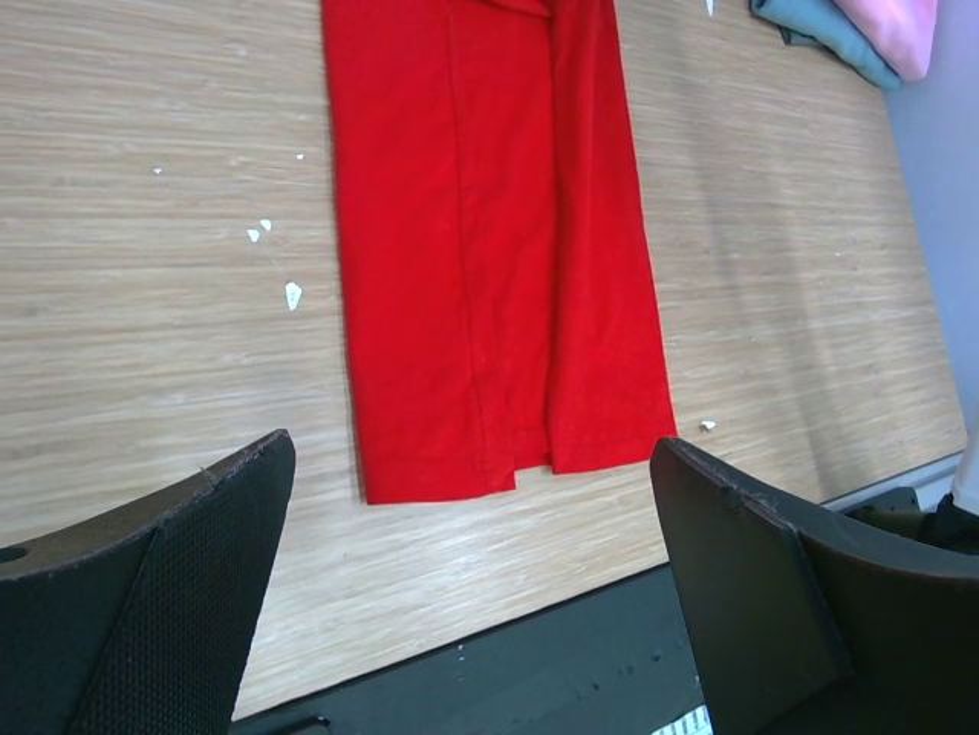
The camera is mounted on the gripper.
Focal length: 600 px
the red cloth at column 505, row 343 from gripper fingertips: 26.9 cm
